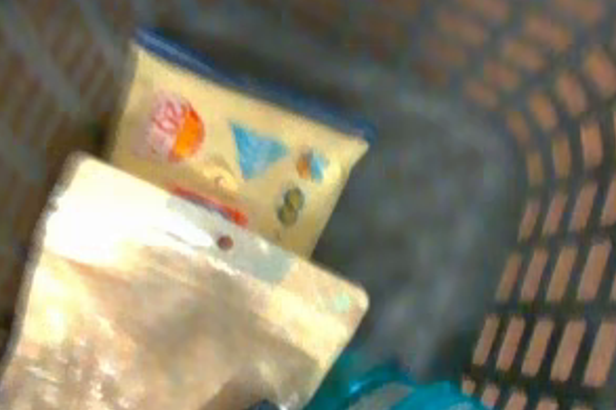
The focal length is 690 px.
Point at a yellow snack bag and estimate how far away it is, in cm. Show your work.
Location: (244, 156)
Edges: (125, 99), (339, 192)
Apparent size = sqrt((339 - 125)^2 + (192 - 99)^2) = 233 px
Physical size: about 12.7 cm
Distance = focal length * physical size / apparent size = 690 * 12.7 / 233 = 37.6 cm
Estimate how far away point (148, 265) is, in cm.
32.7
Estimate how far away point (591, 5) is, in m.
0.27
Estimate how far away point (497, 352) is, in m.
0.34
